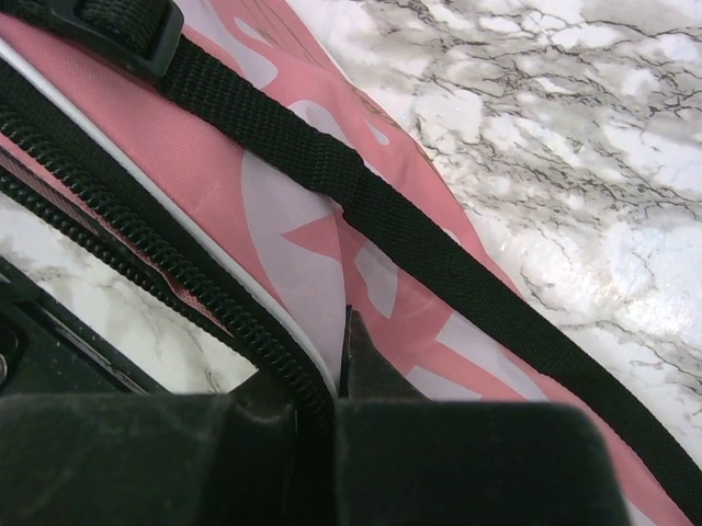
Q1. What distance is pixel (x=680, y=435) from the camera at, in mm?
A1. 228 mm

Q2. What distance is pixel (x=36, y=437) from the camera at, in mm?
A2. 32 mm

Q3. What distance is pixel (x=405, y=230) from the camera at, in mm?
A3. 181 mm

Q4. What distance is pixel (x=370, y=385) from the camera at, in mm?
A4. 84 mm

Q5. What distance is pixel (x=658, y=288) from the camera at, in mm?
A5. 232 mm

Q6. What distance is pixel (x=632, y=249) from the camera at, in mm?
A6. 236 mm

